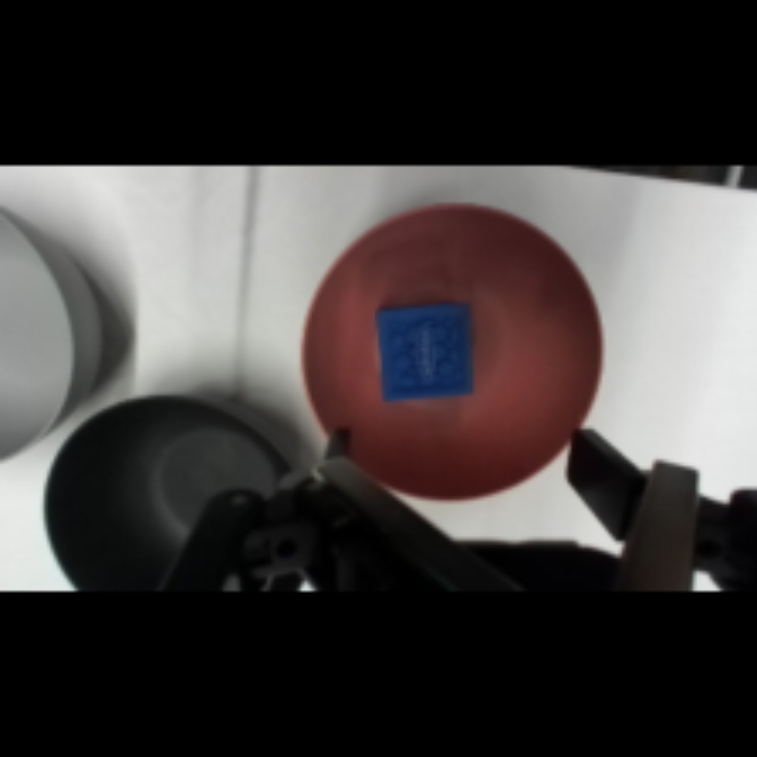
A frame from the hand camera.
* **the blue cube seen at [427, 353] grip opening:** 5.7 cm
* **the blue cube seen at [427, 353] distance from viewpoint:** 26.6 cm
